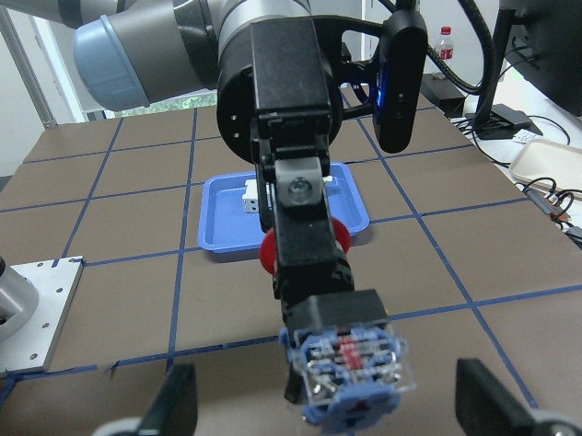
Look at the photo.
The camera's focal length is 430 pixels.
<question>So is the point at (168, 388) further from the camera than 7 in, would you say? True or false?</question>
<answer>false</answer>
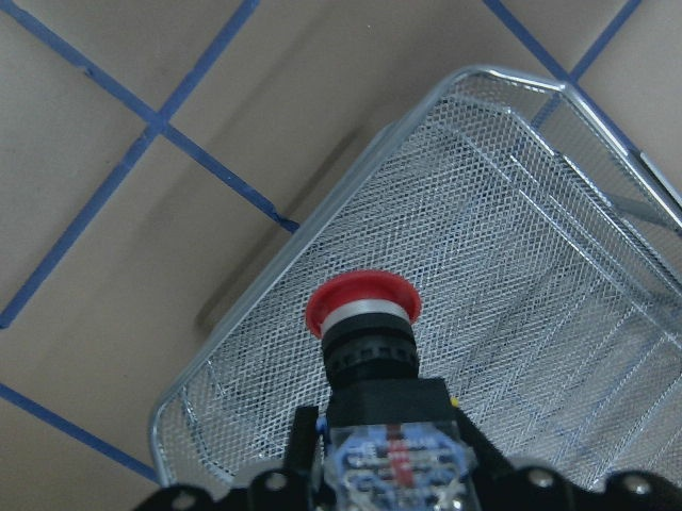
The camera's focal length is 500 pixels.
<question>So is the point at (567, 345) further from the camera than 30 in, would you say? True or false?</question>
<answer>false</answer>
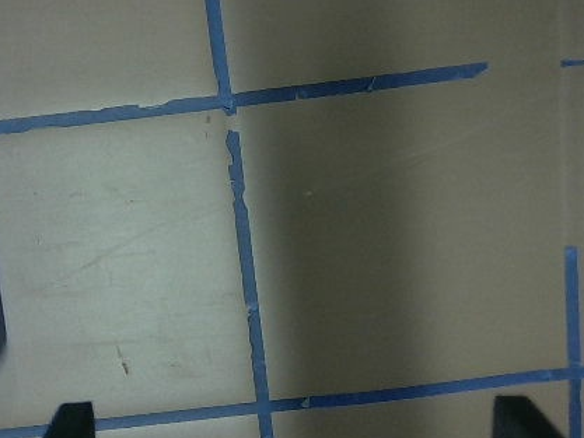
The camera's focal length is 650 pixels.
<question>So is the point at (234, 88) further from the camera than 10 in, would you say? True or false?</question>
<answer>true</answer>
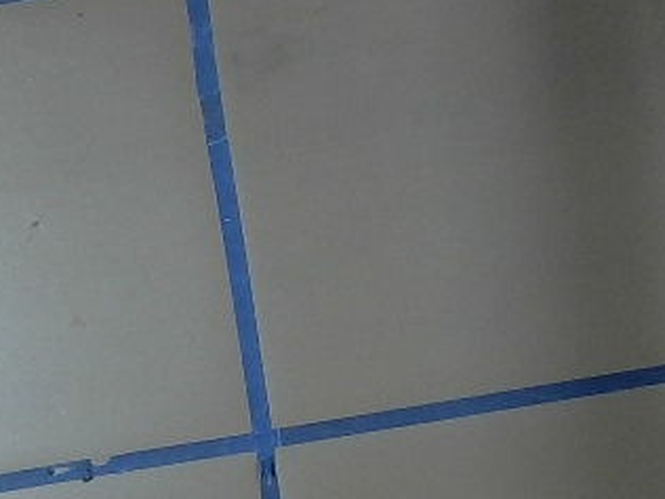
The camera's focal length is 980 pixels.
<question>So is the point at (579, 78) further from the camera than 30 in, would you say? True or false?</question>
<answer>false</answer>
